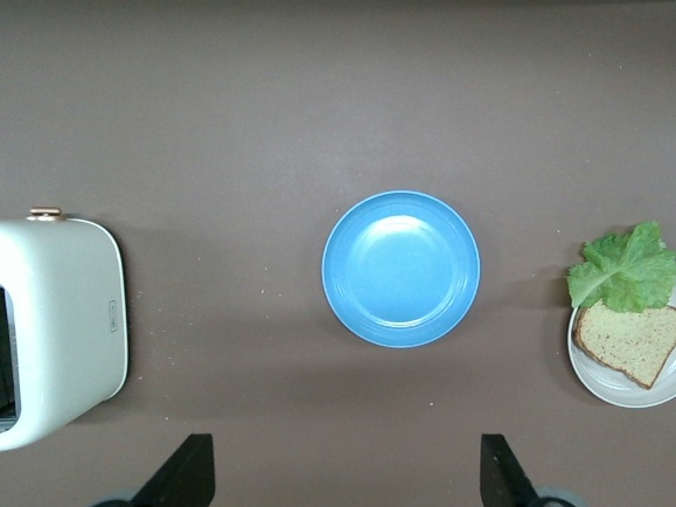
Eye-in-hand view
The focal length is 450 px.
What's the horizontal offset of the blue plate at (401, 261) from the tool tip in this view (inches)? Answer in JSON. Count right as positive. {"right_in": 1.6}
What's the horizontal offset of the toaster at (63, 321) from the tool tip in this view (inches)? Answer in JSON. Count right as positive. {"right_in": -12.0}
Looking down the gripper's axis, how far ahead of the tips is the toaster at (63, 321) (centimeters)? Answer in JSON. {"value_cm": 28.4}
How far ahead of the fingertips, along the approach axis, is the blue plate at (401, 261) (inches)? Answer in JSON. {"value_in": 16.8}
